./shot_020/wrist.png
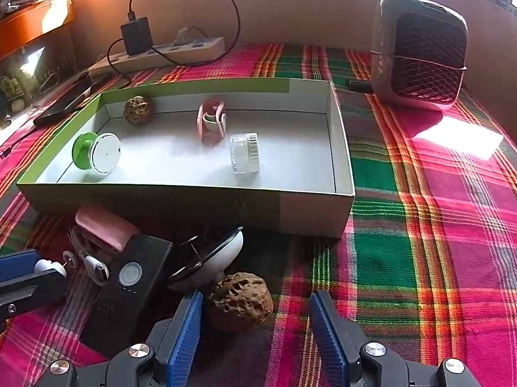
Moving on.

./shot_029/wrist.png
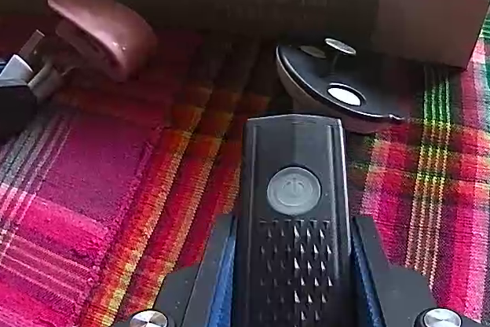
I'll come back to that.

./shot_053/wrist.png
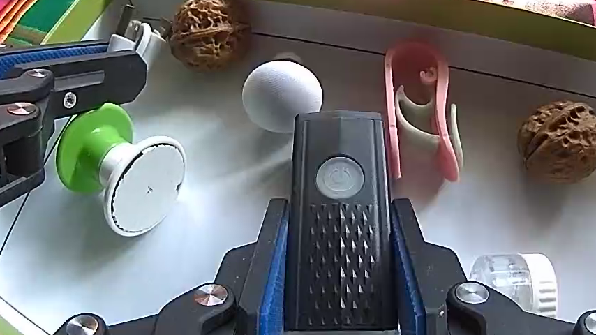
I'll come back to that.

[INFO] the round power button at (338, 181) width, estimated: 13 mm
